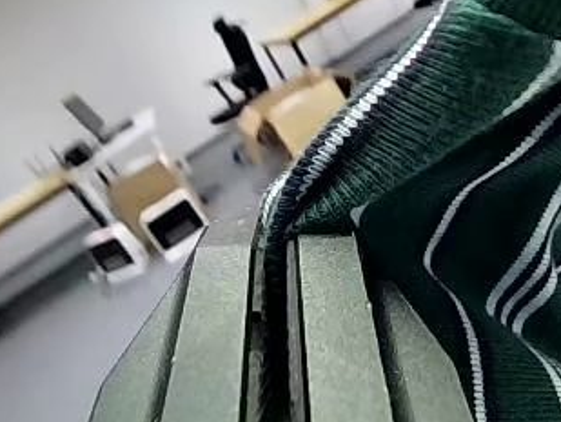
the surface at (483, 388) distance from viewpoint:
3.7in
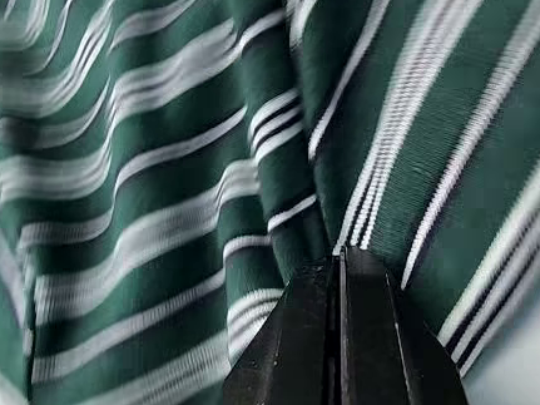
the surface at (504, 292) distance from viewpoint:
2.8in
